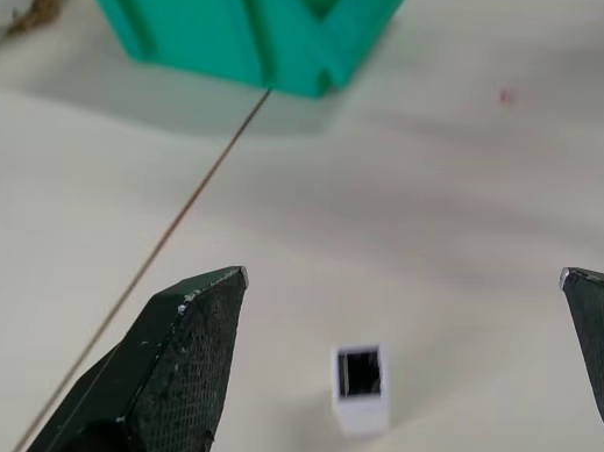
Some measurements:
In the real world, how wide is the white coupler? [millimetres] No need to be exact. 16
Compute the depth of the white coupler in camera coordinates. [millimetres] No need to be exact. 142
